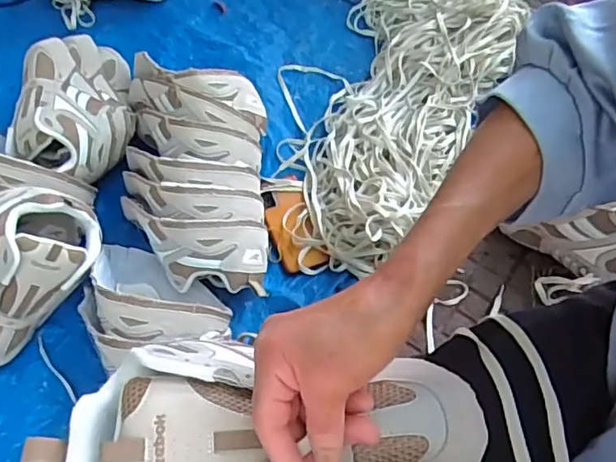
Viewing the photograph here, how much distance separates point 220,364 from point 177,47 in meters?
0.83

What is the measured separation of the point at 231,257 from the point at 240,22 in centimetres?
56.1

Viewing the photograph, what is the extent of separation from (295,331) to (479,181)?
13.5 cm

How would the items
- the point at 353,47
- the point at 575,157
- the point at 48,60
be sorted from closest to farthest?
the point at 575,157 < the point at 48,60 < the point at 353,47

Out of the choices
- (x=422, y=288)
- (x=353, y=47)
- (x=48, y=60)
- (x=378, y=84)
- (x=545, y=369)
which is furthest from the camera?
(x=353, y=47)

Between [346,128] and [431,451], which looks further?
[346,128]

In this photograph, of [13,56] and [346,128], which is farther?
[13,56]

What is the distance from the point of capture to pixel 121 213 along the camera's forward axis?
0.83 meters

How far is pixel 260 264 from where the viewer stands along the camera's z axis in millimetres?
741

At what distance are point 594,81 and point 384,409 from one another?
0.22m

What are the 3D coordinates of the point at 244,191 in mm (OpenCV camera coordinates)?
(-84, -52, 745)

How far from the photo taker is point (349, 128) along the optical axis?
2.922 ft

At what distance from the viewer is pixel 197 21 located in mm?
1071

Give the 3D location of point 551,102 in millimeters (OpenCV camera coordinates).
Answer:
(141, -74, 331)

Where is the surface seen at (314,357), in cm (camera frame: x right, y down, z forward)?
(0.3, 6.1, 27.3)

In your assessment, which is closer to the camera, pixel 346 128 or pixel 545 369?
pixel 545 369

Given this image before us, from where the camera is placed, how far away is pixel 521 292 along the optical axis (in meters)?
0.82

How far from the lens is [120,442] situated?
0.31m

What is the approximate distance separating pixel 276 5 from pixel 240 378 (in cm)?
91.2

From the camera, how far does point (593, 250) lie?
0.72m

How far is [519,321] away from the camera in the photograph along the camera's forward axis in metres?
0.41

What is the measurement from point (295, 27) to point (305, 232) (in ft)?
1.47

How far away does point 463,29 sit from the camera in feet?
3.03
